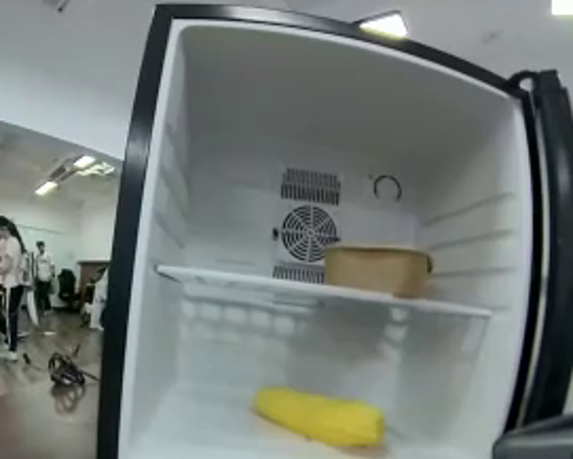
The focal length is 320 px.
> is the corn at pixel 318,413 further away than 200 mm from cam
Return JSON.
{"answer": true}
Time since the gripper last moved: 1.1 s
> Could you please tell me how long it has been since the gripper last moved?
It has been 1.1 s since the gripper last moved.
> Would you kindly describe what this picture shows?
An open fridge with a brown container on its upper shelf and a yellow, corn-like item below, with people standing in a room in the background.
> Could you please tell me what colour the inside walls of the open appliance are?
White
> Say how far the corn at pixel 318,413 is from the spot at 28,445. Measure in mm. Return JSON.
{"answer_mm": 344}
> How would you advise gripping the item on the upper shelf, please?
Gently by its sides, keeping it level
